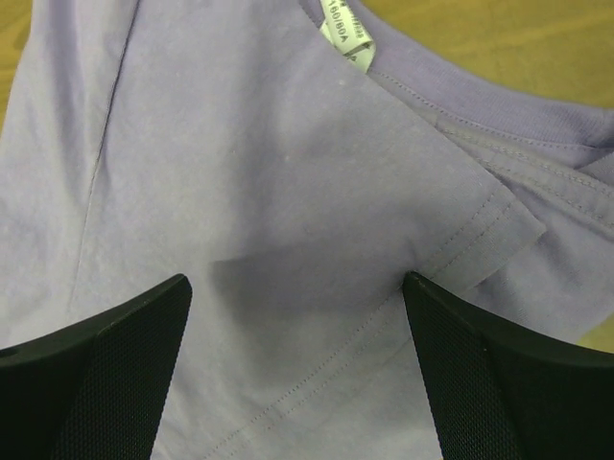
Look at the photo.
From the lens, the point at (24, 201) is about 19.7cm away.
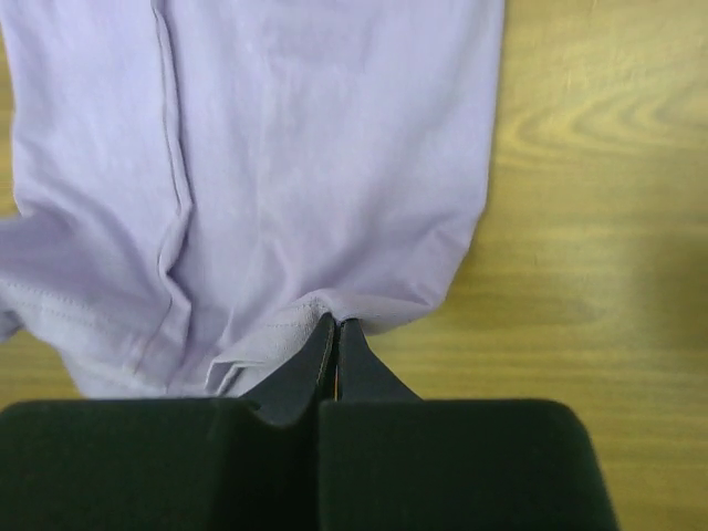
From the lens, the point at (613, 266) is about 17.1cm away.
